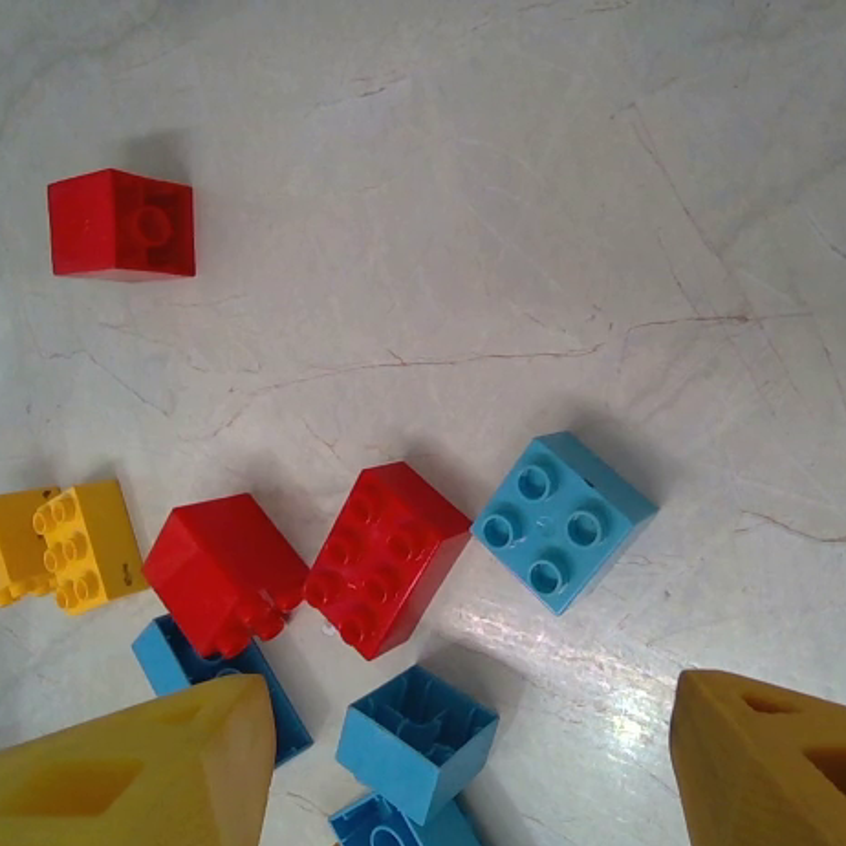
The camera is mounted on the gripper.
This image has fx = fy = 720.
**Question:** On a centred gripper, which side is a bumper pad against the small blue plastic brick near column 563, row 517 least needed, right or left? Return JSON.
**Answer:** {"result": "left"}

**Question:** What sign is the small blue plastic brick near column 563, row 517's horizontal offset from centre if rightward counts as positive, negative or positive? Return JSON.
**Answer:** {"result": "positive"}

